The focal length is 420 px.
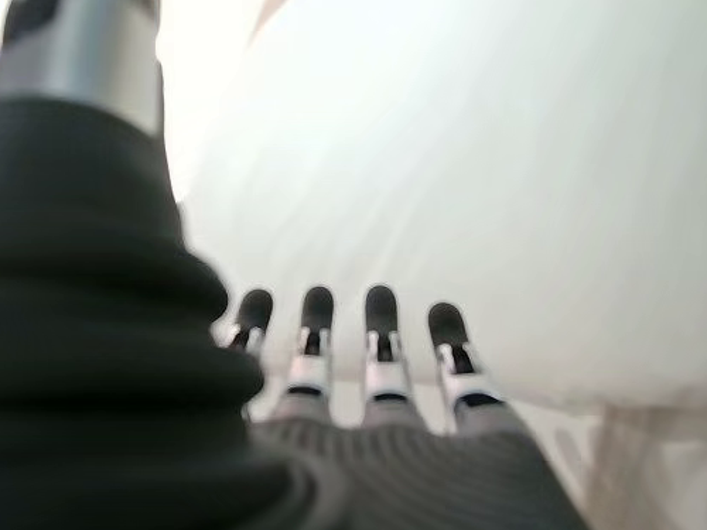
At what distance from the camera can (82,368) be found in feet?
0.155

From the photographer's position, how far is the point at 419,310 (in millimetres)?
379

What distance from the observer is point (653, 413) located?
1.267ft

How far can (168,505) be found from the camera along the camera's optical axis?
0.048m

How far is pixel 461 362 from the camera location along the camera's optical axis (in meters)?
0.124

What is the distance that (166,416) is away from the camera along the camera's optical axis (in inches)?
2.18

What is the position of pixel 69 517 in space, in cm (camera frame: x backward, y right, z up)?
(-4.3, -3.1, -2.8)

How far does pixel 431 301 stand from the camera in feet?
1.215

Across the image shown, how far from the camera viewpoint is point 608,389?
1.024ft

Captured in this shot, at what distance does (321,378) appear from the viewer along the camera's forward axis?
0.119 meters

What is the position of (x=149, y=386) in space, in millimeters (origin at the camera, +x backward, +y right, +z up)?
(-53, -27, -16)
